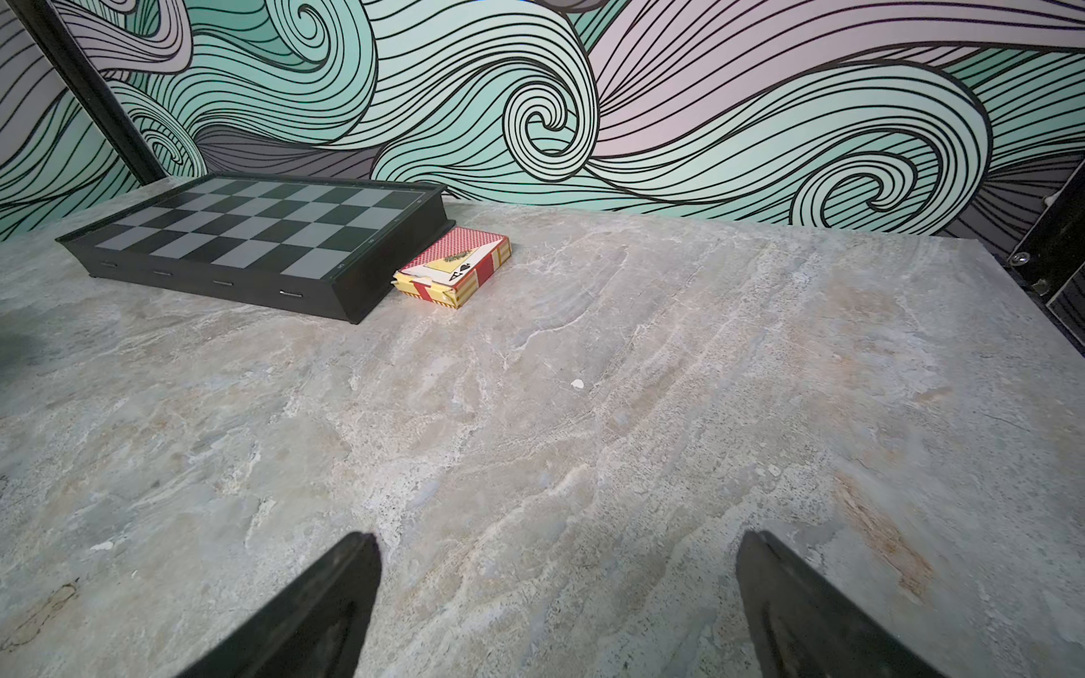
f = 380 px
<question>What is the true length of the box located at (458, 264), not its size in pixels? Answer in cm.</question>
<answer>around 9.7 cm</answer>
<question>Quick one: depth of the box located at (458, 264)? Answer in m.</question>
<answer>0.337 m.</answer>
